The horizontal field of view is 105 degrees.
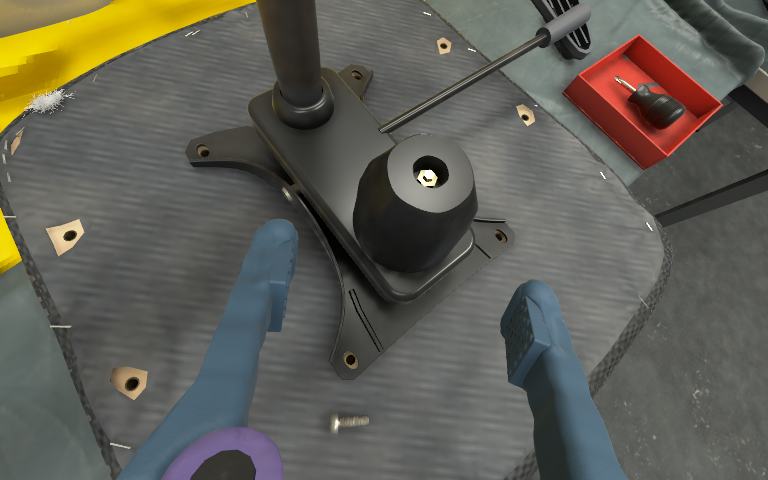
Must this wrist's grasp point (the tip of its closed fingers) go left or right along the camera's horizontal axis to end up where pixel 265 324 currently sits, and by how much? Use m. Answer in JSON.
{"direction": "left", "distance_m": 0.045}

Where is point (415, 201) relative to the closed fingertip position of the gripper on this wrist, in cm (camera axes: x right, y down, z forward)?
(0.4, -3.3, -0.7)

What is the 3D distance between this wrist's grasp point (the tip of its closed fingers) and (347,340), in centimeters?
9.4

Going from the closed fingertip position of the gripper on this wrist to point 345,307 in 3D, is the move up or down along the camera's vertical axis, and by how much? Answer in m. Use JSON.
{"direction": "down", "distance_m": 0.031}

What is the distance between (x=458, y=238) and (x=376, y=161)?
0.060m

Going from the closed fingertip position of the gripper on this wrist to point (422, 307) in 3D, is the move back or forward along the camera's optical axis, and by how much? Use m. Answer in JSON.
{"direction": "forward", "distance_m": 0.084}

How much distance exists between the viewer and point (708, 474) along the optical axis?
3.161ft

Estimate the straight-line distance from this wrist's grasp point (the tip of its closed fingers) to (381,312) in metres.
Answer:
0.087

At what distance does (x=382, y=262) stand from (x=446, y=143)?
2.87 inches

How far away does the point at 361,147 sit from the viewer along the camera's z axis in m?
0.205

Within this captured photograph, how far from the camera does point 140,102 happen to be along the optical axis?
9.72 inches

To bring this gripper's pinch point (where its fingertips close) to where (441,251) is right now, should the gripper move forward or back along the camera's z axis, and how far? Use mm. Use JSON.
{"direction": "forward", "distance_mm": 21}

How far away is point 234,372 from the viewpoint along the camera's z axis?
0.065 metres

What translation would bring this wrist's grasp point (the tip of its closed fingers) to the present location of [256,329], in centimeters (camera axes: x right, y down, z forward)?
(-4.3, 0.7, -5.6)

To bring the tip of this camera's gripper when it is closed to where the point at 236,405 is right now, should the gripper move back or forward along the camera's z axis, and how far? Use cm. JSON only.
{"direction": "back", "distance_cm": 7.5}

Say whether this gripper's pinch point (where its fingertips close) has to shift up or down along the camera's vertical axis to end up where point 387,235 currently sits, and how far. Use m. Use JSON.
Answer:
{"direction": "up", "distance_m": 0.019}

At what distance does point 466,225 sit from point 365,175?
57 mm

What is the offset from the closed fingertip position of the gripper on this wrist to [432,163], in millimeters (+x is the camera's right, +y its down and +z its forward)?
(14, -52, 5)

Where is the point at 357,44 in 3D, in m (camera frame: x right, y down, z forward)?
(-0.026, -0.195, 0.298)

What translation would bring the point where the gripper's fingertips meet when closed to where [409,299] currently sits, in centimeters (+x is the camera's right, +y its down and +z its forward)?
(0.6, 1.9, 4.4)
